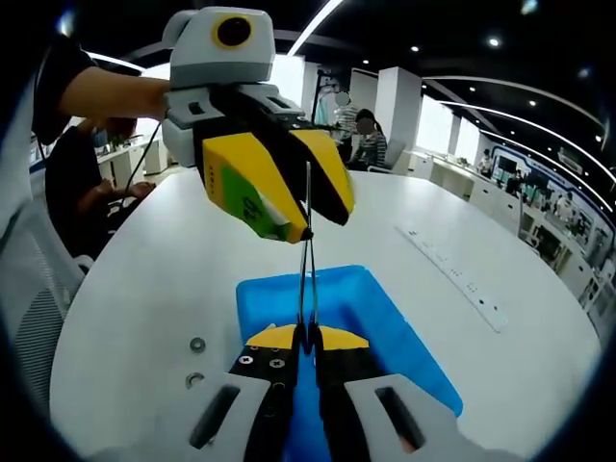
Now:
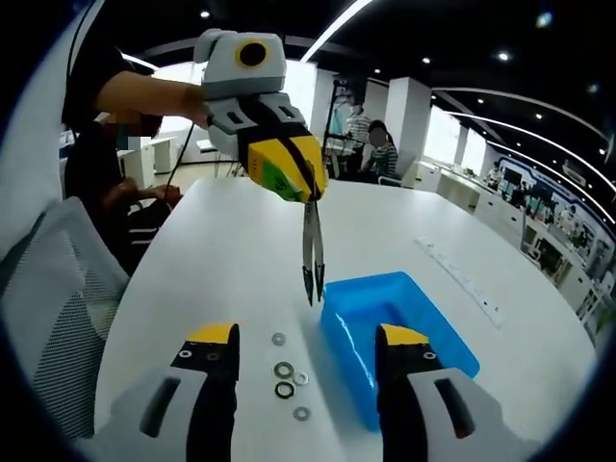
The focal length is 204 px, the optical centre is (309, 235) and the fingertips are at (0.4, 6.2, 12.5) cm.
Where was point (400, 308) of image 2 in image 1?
[357, 310]
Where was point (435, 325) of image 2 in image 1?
[401, 332]
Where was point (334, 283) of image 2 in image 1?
[257, 280]
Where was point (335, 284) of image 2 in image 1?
[258, 281]
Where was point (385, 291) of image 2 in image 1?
[336, 289]
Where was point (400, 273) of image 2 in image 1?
[356, 267]
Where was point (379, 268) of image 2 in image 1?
[336, 260]
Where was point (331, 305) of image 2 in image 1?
[250, 305]
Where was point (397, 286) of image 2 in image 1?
[351, 283]
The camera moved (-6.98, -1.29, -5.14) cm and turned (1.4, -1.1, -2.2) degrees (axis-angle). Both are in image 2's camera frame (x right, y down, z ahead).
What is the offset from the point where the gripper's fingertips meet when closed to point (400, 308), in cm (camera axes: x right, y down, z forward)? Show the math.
Match in image 1: (357, 310)
Lens distortion: too large to triangulate
Depth ≈ 24.0 cm
Right of the camera ≈ 12.2 cm
Down from the camera ≈ 9.8 cm
Offset = (right, down, depth) − fingertips = (12.2, 9.8, 24.0) − (0.4, 6.2, 12.5) = (11.8, 3.6, 11.5) cm
Between the fingers? no
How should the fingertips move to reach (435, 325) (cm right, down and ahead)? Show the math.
Match in image 1: (401, 332)
Lens distortion: too large to triangulate
Depth ≈ 18.3 cm
Right of the camera ≈ 14.4 cm
Down from the camera ≈ 10.3 cm
Offset = (right, down, depth) − fingertips = (14.4, 10.3, 18.3) − (0.4, 6.2, 12.5) = (14.0, 4.1, 5.8) cm
Between the fingers? no
